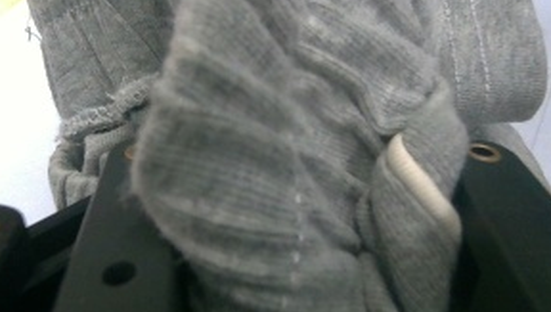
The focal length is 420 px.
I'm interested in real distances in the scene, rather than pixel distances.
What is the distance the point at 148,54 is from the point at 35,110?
228 millimetres

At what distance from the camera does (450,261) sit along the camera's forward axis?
0.229ft

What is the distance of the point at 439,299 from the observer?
7.1 centimetres

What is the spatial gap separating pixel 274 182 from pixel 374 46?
0.099 ft

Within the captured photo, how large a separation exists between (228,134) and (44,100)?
0.27 meters

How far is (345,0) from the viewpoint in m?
0.07

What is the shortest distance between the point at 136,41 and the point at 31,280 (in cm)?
5.4

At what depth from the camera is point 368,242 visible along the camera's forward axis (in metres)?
0.07

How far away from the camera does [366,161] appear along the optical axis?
0.243 feet

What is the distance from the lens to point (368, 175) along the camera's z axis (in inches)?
2.93

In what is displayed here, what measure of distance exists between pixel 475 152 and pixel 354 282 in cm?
3.6

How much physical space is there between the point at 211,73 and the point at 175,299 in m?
0.03

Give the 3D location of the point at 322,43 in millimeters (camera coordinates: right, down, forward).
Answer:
(8, -19, 70)

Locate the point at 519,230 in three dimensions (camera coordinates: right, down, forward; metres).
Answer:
(0.036, 0.011, 0.063)

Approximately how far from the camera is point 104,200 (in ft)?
0.23

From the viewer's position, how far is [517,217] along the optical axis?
0.215 ft

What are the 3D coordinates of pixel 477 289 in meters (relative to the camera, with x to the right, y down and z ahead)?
(0.030, 0.020, 0.064)

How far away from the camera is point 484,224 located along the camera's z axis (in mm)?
64
